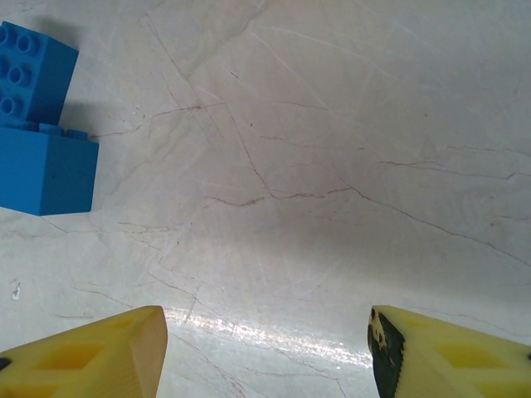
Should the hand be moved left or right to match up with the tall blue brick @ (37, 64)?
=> left
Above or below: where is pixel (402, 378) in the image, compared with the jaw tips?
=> below
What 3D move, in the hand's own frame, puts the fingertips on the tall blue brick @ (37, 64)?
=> 11.5 cm to the left, 6.2 cm up, 10.8 cm forward
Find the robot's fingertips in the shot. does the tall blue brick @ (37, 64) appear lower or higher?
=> higher
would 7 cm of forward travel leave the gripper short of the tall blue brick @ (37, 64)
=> yes
